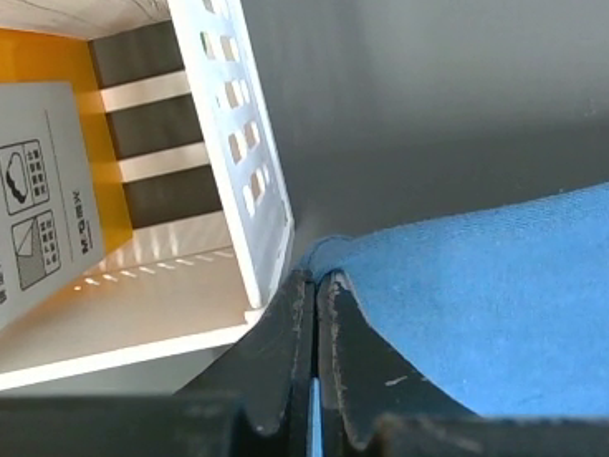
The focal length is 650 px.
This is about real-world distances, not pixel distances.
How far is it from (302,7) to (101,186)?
3.31 inches

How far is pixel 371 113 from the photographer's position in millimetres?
210

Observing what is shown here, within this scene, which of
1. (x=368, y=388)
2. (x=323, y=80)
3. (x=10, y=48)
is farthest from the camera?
(x=323, y=80)

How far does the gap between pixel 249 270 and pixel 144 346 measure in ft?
0.095

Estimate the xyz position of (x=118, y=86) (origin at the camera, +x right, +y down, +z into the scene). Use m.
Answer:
(-0.060, -0.046, 0.209)

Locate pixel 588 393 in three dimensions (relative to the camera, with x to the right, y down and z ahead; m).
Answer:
(0.101, 0.058, 0.229)

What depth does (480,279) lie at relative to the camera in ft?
0.700

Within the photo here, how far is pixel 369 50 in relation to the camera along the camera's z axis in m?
0.205

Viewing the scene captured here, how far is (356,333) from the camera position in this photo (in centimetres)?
10.3

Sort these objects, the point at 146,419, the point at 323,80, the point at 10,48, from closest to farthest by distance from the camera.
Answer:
the point at 146,419
the point at 10,48
the point at 323,80

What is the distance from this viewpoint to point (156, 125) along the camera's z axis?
0.696 feet

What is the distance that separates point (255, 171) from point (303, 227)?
0.060 meters

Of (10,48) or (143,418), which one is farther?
(10,48)

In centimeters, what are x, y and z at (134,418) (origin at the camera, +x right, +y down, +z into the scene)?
(-0.9, 1.0, 3.4)

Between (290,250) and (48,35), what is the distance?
0.095 metres

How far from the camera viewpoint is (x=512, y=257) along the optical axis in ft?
0.690

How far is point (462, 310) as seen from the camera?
0.717 feet

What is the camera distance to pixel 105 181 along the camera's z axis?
0.662 feet

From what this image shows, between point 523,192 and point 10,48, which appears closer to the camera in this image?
point 10,48

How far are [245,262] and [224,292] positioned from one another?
0.040 metres

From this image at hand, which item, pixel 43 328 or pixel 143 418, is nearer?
pixel 143 418

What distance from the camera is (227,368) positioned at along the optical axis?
3.55 inches
